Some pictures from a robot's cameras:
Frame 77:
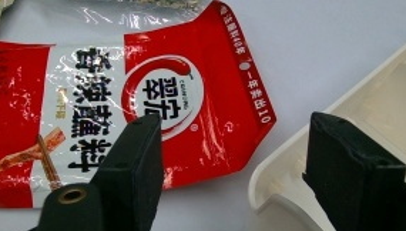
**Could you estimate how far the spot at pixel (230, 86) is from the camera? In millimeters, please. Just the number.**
222

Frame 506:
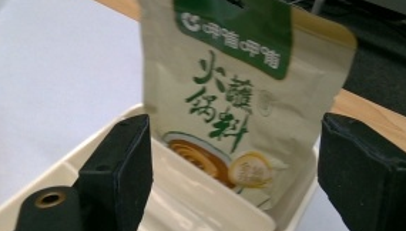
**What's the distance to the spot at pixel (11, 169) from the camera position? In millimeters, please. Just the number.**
257

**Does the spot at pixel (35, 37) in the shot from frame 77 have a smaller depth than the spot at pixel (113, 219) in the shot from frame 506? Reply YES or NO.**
NO

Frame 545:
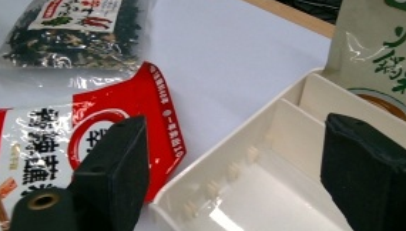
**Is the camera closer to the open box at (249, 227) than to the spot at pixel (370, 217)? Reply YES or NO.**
NO

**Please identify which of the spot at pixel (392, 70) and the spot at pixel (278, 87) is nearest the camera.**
spot at pixel (392, 70)

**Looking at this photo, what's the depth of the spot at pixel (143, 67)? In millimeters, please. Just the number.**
328

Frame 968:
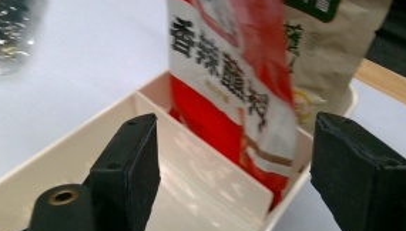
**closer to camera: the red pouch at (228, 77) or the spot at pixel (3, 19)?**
red pouch at (228, 77)

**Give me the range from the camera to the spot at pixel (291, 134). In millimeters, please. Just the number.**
145

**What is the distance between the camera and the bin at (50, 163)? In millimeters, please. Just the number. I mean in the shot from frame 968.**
211

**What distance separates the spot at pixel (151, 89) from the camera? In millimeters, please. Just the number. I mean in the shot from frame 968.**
256

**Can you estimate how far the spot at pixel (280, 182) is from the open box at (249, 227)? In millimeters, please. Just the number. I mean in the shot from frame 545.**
49

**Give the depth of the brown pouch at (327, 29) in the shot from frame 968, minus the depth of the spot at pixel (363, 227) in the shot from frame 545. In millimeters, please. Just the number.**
115

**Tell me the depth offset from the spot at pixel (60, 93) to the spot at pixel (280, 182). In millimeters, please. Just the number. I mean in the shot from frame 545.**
-74

